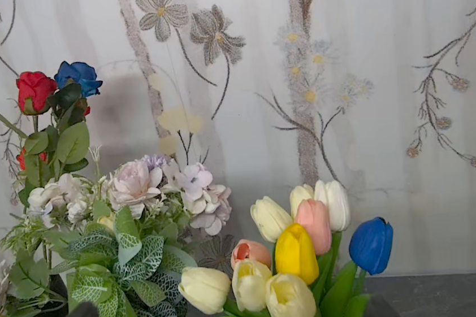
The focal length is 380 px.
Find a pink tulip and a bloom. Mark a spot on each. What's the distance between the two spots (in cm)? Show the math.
Pink tulip: at (311, 217), depth ≈ 33.7 cm
Bloom: at (289, 297), depth ≈ 26.6 cm
Offset in the image plane ≈ 4.6 cm
Depth offset = 33.7 − 26.6 = 7.1 cm
Straight-line distance = √(offset in the image plane² + depth offset²) = √(4.6² + 7.1²) = 8.5 cm
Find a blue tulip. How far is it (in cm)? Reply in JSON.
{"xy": [371, 240], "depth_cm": 32.2}
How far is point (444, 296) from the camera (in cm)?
61.9
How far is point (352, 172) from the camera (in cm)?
67.8
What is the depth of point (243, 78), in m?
0.675
